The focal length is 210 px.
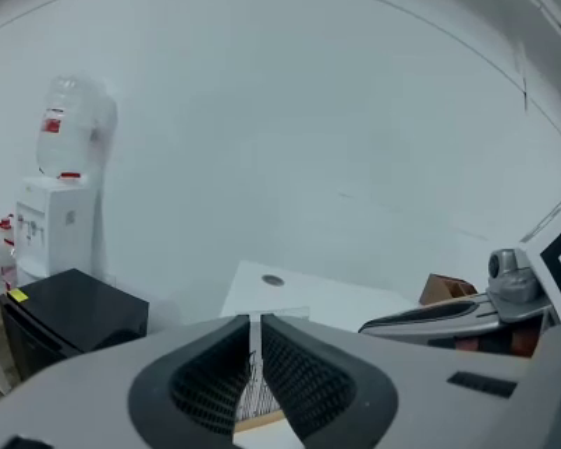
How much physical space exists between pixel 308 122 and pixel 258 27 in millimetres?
522

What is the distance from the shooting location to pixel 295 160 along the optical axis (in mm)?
856

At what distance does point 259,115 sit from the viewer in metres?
0.813

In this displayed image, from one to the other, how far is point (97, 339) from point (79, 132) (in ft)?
2.763

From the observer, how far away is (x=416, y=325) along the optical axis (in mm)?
129

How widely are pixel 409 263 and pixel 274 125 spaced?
907mm

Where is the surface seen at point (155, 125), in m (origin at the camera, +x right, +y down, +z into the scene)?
(-0.554, -0.447, 0.791)

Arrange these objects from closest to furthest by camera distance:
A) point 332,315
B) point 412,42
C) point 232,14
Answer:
point 332,315, point 232,14, point 412,42

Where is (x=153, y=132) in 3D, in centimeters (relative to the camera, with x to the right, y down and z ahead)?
(-56.8, -41.6, 79.6)

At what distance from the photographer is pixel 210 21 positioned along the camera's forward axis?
70.9cm

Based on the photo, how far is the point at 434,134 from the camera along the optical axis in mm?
866

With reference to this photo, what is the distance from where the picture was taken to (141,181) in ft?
2.735

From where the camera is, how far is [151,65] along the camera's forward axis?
2.397 ft

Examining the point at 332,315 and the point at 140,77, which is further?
the point at 140,77

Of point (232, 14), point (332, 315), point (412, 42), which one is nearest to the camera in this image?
point (332, 315)

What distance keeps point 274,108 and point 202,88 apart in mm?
336

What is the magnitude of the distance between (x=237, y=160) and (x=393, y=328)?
0.827 m

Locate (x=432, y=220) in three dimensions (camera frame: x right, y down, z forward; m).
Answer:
(0.752, -0.012, 0.940)

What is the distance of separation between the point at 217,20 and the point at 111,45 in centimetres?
60.3

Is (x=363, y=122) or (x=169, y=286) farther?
(x=169, y=286)

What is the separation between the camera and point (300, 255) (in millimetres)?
933

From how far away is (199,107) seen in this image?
0.790m

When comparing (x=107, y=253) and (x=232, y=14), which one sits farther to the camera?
(x=107, y=253)
